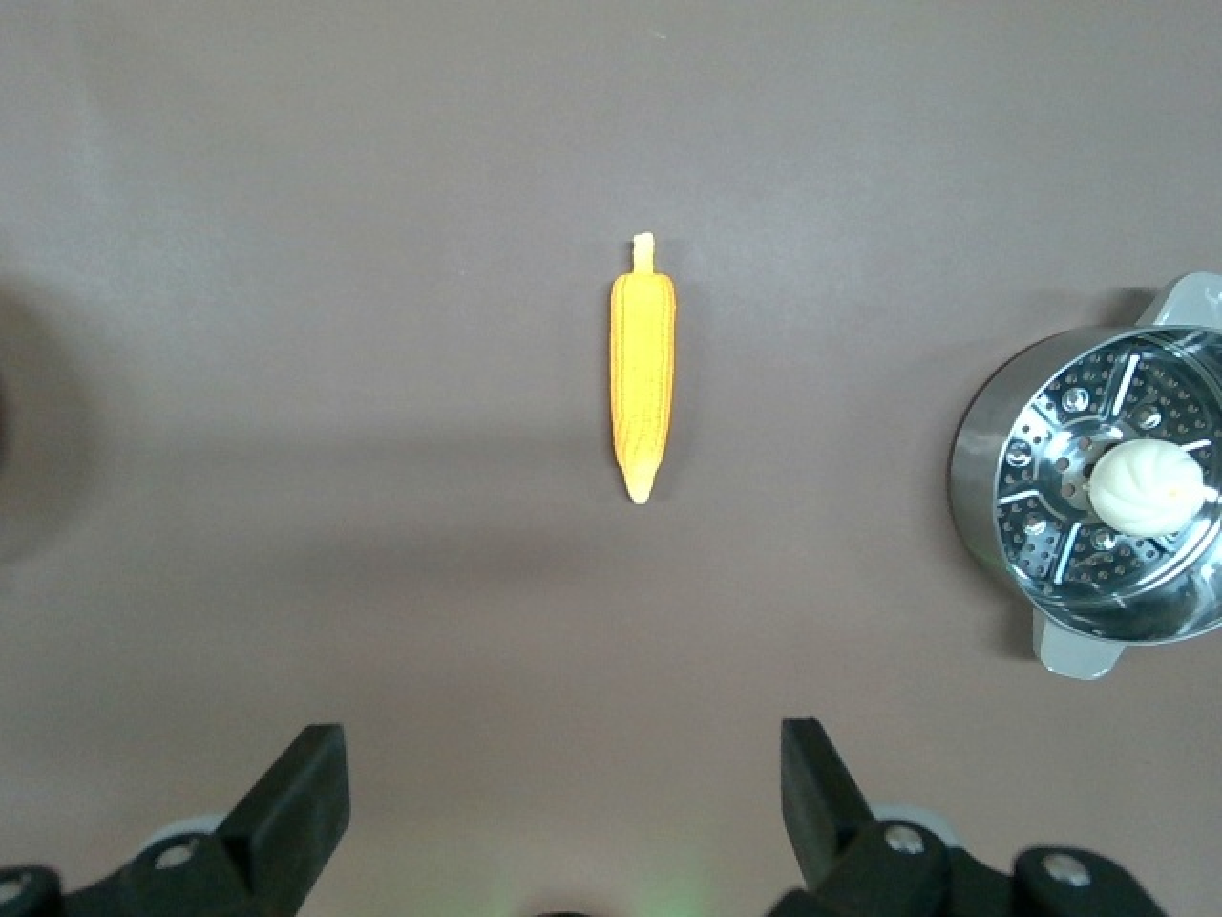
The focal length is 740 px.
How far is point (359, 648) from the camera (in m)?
0.649
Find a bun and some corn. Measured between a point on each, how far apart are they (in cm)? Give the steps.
Bun: at (1146, 480), depth: about 57.0 cm
Corn: at (644, 383), depth: about 56.4 cm
Difference in the image plane: about 39.9 cm
Depth difference = 57.0 - 56.4 = 0.6 cm
Total distance = sqrt(difference in the image plane^2 + depth difference^2) = sqrt(39.9^2 + 0.6^2) = 39.9 cm
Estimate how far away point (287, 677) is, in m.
0.656
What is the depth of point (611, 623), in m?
0.637
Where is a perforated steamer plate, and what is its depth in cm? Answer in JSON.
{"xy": [1070, 545], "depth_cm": 61.7}
